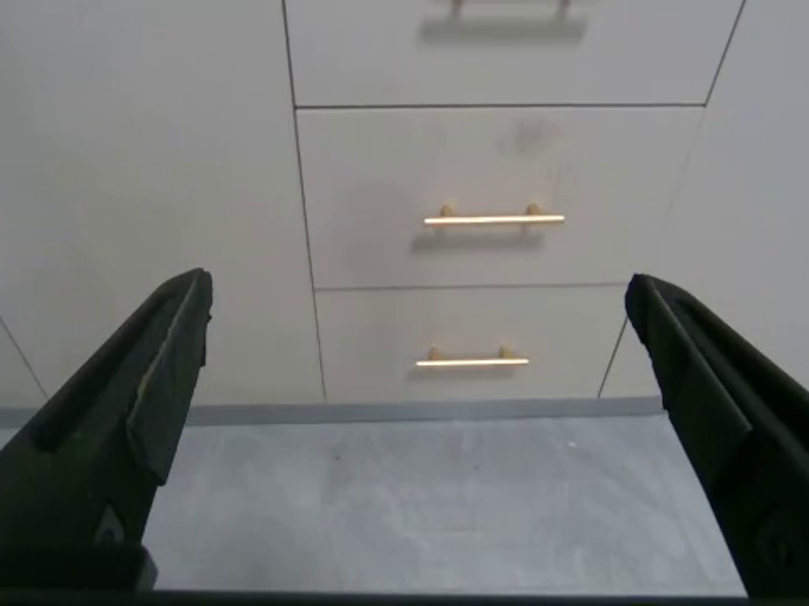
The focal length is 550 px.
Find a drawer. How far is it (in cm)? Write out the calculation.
Position in the image: (580, 160)
Endpoints: (306, 199), (674, 196)
Size in pixels = √((674 - 306)² + (199 - 196)²) = 368 px
Actual size ≈ 41.8 cm
Depth = focal length · actual size / size in pixels = 550 · 41.8 / 368 = 62.5 cm
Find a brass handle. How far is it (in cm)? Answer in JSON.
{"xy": [506, 359], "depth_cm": 79.9}
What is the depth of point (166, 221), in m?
0.620
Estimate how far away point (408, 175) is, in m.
0.595
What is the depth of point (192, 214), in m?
0.616
